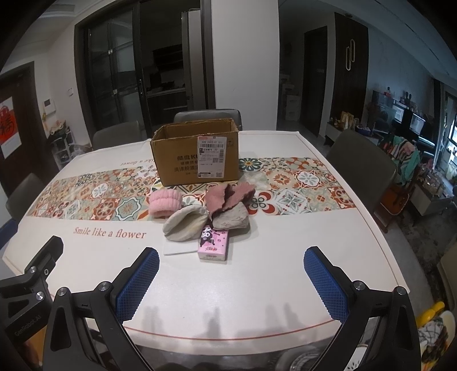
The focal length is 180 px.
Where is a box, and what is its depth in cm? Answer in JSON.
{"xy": [176, 152], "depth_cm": 43.4}
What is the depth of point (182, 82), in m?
3.06
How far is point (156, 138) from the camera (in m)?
0.46
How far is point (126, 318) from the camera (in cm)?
5.8
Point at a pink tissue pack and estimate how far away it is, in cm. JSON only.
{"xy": [213, 241], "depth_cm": 32.2}
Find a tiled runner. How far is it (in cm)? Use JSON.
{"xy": [294, 184], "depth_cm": 49.4}
